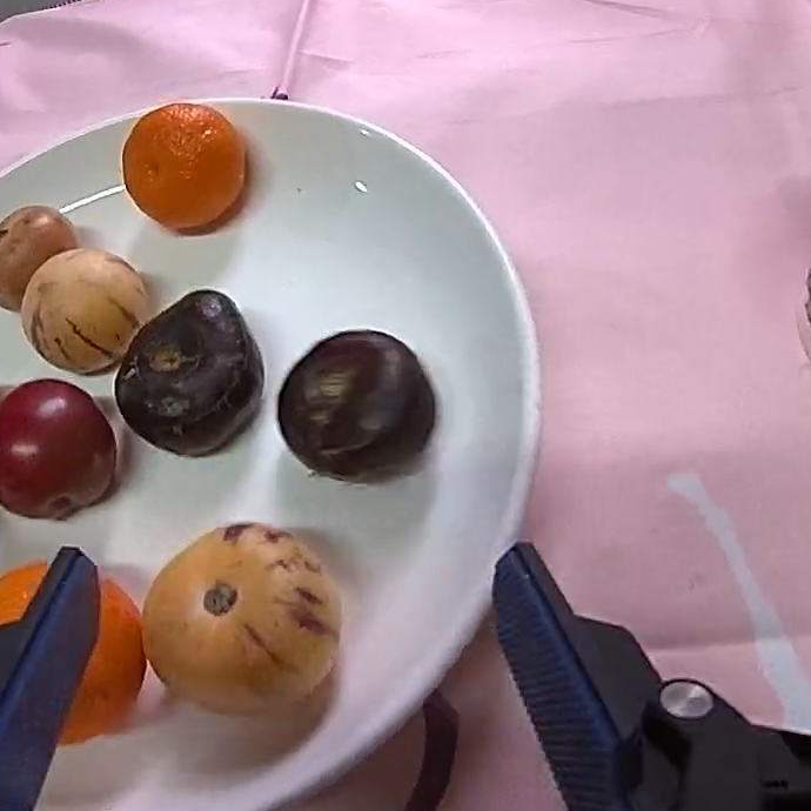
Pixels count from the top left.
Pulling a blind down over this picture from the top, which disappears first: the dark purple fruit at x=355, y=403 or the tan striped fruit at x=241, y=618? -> The dark purple fruit
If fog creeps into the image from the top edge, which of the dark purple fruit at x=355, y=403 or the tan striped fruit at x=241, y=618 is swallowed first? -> The dark purple fruit
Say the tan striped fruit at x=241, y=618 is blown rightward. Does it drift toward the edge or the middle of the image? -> The middle
